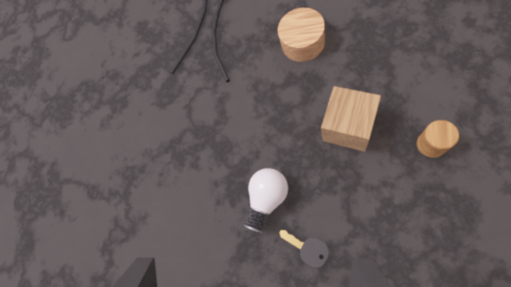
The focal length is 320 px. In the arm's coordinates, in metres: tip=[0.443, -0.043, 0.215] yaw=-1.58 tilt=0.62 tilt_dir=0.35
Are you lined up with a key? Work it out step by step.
Key: at (309, 249)
Going straight down, the gripper lands at: (293, 255)
Error right in the picture ≈ 0.014 m
Error up in the picture ≈ 0.005 m
Picture right, in the arm's axes = (cos(yaw), sin(yaw)) = (cos(-1.58), sin(-1.58)) = (-0.009, -1.000)
Picture up, in the arm's axes = (-sin(yaw), cos(yaw)) = (1.000, -0.009)
Move = error right · picture right + error up · picture up = 0.014 · (-0.009, -1.000) + 0.005 · (1.000, -0.009) = (0.005, -0.014) m
Target = tip + move = (0.443, -0.043) + (0.005, -0.014) = (0.448, -0.057) m
Distance to move = √(0.005² + (-0.014)²) = 0.015 m
Lined up (within 0.02 m)? 0.015 < 0.02, so yes
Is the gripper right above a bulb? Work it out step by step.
Bulb: at (265, 196)
Going straight down, the gripper lands at: (293, 255)
Error right in the picture ≈ -0.017 m
Error up in the picture ≈ 0.048 m
Picture right, in the arm's axes = (cos(yaw), sin(yaw)) = (cos(-1.58), sin(-1.58)) = (-0.009, -1.000)
Picture up, in the arm's axes = (-sin(yaw), cos(yaw)) = (1.000, -0.009)
Move = error right · picture right + error up · picture up = -0.017 · (-0.009, -1.000) + 0.048 · (1.000, -0.009) = (0.048, 0.017) m
Target = tip + move = (0.443, -0.043) + (0.048, 0.017) = (0.491, -0.026) m
Distance to move = √(0.048² + 0.017²) = 0.051 m
Lined up (within 0.02 m)? 0.051 ≥ 0.02, so no
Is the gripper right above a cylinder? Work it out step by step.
Cylinder: at (437, 139)
Going straight down, the gripper lands at: (293, 255)
Error right in the picture ≈ 0.117 m
Error up in the picture ≈ 0.089 m
Picture right, in the arm's axes = (cos(yaw), sin(yaw)) = (cos(-1.58), sin(-1.58)) = (-0.009, -1.000)
Picture up, in the arm's axes = (-sin(yaw), cos(yaw)) = (1.000, -0.009)
Move = error right · picture right + error up · picture up = 0.117 · (-0.009, -1.000) + 0.089 · (1.000, -0.009) = (0.088, -0.118) m
Target = tip + move = (0.443, -0.043) + (0.088, -0.118) = (0.531, -0.161) m
Distance to move = √(0.088² + (-0.118)²) = 0.147 m
Lined up (within 0.02 m)? 0.147 ≥ 0.02, so no
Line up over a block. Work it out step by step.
Block: at (350, 118)
Going straight down, the gripper lands at: (293, 255)
Error right in the picture ≈ 0.053 m
Error up in the picture ≈ 0.108 m
Picture right, in the arm's axes = (cos(yaw), sin(yaw)) = (cos(-1.58), sin(-1.58)) = (-0.009, -1.000)
Picture up, in the arm's axes = (-sin(yaw), cos(yaw)) = (1.000, -0.009)
Move = error right · picture right + error up · picture up = 0.053 · (-0.009, -1.000) + 0.108 · (1.000, -0.009) = (0.108, -0.054) m
Target = tip + move = (0.443, -0.043) + (0.108, -0.054) = (0.551, -0.097) m
Distance to move = √(0.108² + (-0.054)²) = 0.121 m
Lined up before moving (within 0.02 m)? 0.121 ≥ 0.02, so no
